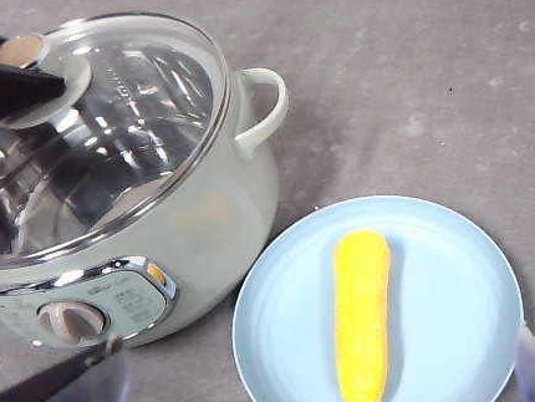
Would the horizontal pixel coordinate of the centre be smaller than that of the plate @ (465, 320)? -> yes
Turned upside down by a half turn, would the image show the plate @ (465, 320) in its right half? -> no
